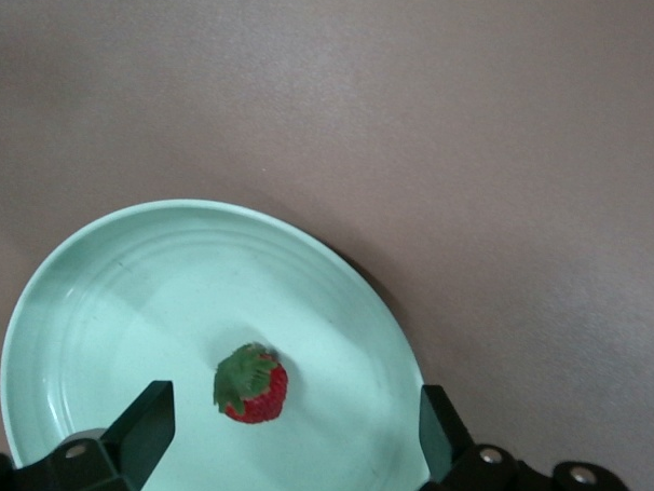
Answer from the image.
Find the depth of the mint-green plate at (138, 299). Looks like 20cm.
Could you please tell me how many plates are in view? There is one plate in view.
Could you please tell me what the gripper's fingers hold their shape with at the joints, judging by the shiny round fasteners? Metal screws
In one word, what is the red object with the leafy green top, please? Strawberry
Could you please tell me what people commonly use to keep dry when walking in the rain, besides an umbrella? A raincoat
